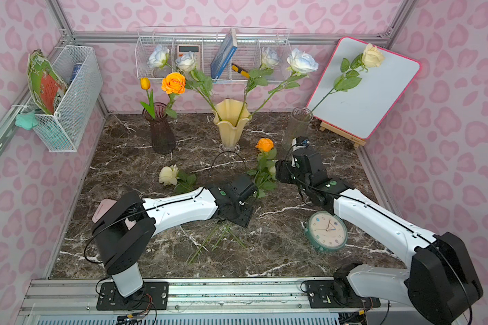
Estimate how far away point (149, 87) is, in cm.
92.5
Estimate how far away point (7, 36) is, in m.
0.703
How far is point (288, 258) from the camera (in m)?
0.817
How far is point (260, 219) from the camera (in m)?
0.898
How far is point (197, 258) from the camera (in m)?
0.821
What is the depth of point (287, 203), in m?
0.939
